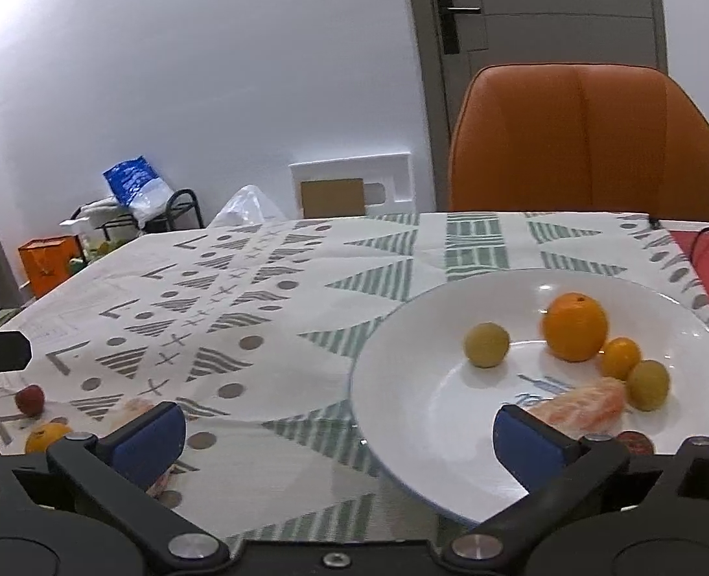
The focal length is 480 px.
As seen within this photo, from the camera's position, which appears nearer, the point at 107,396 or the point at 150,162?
the point at 107,396

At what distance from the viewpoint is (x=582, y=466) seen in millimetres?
76

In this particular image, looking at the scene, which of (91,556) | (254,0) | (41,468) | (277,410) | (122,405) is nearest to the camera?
(91,556)

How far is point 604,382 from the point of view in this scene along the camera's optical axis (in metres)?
0.224

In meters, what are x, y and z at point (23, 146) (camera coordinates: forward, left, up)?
(2.086, 1.776, 0.770)

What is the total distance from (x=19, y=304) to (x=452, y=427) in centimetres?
294.1

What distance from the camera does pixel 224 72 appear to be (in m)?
1.712

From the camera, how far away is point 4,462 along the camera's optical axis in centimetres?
6.6

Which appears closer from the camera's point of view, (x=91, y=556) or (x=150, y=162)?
(x=91, y=556)

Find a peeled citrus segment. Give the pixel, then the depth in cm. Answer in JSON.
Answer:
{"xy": [579, 408], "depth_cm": 20.8}

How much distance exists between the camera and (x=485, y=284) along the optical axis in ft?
1.018

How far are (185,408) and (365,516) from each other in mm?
151

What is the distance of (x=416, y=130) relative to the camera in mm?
1659

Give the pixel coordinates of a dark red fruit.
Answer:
(631, 440)

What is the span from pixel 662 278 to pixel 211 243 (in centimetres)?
48.5

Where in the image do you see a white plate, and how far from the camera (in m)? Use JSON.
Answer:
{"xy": [388, 356], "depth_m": 0.267}

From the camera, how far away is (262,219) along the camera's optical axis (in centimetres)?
173.7

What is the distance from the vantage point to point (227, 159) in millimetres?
1883

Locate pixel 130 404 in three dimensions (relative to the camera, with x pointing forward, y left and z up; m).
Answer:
(0.283, 0.144, -0.076)

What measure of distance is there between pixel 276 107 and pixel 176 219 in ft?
2.162
